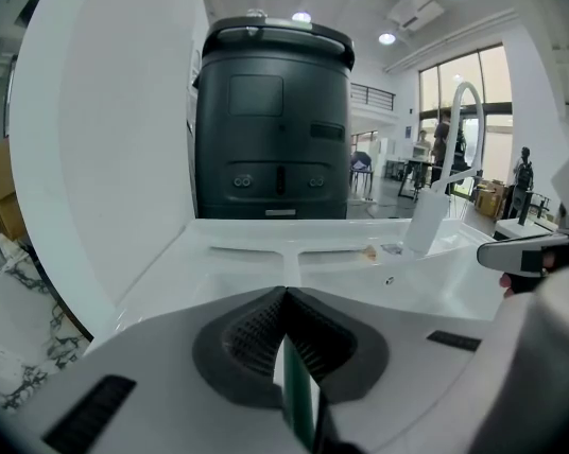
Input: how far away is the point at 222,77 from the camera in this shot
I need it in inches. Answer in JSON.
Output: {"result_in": 12.7}
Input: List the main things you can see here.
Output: gripper, sink, faucet, dark container, windows, ceiling lights, cardboard boxes
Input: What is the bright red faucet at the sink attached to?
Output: The faucet isn't red; it is white, and it rises from the white sink unit.
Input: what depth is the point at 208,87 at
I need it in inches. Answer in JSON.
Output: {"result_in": 13.3}
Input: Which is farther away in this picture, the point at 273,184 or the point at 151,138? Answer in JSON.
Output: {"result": "point at 273,184"}
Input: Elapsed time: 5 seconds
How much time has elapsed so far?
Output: 5 seconds have elapsed.
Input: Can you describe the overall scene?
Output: A gripper reaches over a white sink with a tall curved faucet, and a large dark container stands just behind it. Beyond is a bright, high-ceilinged room with tall windows, ceiling lights and some furniture. Another gripper-like device is partly visible at the right.
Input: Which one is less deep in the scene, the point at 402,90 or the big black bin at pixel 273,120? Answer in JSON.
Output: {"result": "big black bin at pixel 273,120"}
